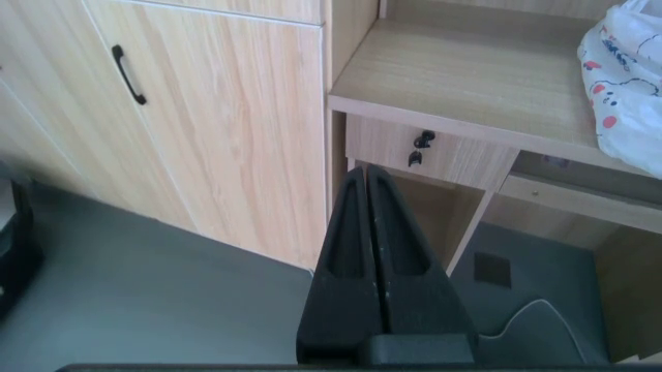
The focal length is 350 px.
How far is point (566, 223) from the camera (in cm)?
97.8
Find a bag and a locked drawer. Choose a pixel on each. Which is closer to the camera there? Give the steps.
Bag: at (619, 52), depth ≈ 47.3 cm
Locked drawer: at (468, 161), depth ≈ 53.6 cm
Comparison: 47.3 < 53.6
Answer: bag
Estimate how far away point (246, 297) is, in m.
0.923
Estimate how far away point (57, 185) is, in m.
1.052
